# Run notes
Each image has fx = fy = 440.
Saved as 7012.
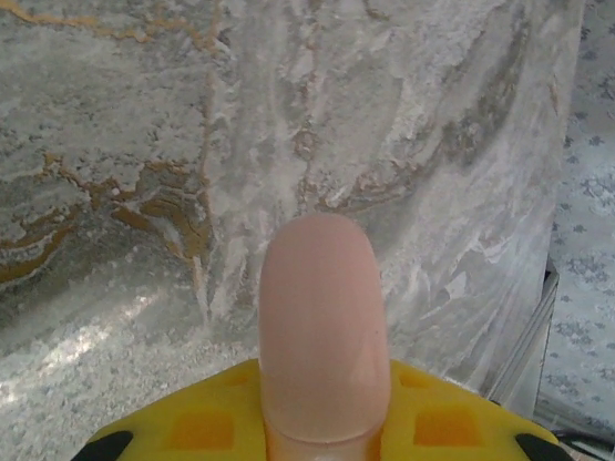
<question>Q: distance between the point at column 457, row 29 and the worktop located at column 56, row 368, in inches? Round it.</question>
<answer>approximately 8 inches</answer>
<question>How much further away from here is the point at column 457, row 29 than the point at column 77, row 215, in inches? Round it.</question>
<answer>approximately 4 inches</answer>
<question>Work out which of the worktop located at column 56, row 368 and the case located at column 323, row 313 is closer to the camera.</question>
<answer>the case</answer>
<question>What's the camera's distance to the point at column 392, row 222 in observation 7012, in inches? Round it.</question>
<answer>approximately 8 inches</answer>
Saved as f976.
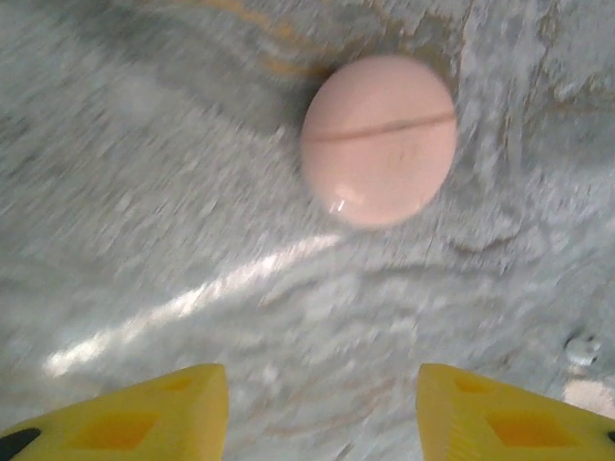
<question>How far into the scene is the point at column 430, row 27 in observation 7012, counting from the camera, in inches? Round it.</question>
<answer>approximately 7 inches</answer>
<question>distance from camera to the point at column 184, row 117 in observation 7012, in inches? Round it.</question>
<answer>approximately 4 inches</answer>
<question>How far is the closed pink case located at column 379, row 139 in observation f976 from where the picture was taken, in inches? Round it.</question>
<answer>approximately 5 inches</answer>
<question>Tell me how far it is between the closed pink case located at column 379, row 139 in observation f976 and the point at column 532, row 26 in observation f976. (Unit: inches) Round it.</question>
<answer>approximately 3 inches</answer>
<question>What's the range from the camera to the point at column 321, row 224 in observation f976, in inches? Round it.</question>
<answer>approximately 6 inches</answer>
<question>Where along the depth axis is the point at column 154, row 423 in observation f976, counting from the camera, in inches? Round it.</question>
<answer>approximately 3 inches</answer>
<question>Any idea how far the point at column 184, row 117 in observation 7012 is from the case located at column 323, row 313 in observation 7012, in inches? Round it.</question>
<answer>approximately 3 inches</answer>
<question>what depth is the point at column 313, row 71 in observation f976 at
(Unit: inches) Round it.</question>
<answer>approximately 5 inches</answer>
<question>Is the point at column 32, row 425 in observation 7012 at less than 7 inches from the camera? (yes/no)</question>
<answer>yes</answer>
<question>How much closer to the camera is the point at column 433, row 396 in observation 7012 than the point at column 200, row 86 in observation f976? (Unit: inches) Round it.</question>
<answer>2 inches</answer>
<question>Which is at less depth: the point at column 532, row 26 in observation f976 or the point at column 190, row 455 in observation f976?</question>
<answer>the point at column 190, row 455 in observation f976</answer>
